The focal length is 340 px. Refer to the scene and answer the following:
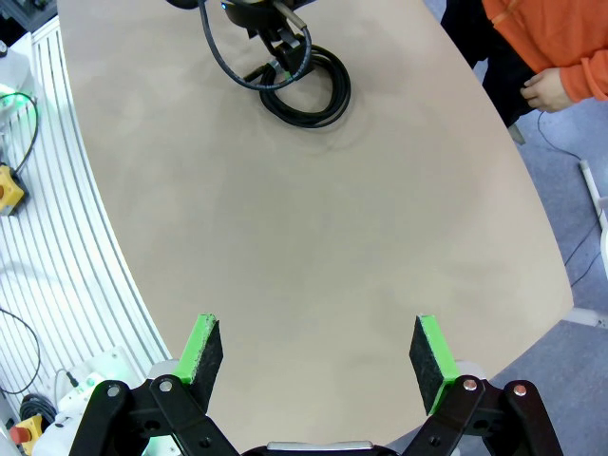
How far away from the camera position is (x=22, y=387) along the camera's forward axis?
53.8 centimetres

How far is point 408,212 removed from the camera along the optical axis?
17.93 inches

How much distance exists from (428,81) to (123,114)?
45.9 centimetres

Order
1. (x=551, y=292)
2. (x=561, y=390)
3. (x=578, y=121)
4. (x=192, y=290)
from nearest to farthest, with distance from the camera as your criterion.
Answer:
(x=192, y=290), (x=551, y=292), (x=561, y=390), (x=578, y=121)

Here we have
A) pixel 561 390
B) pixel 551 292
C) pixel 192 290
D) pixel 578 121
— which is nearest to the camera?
pixel 192 290

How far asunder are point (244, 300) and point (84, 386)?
0.401m

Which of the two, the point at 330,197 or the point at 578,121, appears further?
the point at 578,121

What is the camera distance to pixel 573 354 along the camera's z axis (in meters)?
1.345

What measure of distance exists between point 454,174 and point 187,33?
0.457 m

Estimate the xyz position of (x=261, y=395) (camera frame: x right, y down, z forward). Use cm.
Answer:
(-5.9, 21.5, 43.0)

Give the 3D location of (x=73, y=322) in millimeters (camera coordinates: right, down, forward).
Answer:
(-453, 171, 558)

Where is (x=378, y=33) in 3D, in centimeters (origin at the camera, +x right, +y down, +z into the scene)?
(11.4, -31.4, 47.1)

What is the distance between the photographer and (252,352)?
433 mm

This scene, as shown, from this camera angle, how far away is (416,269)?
1.481 ft

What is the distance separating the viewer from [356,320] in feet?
1.454

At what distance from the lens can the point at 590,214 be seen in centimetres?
139.5

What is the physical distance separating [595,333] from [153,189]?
2.093 metres

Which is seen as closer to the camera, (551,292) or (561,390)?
(551,292)

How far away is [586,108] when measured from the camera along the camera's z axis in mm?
1439

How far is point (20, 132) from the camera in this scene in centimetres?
57.6

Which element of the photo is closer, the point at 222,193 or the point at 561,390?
the point at 222,193

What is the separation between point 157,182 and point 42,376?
0.530 metres

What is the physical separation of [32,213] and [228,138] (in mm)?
490
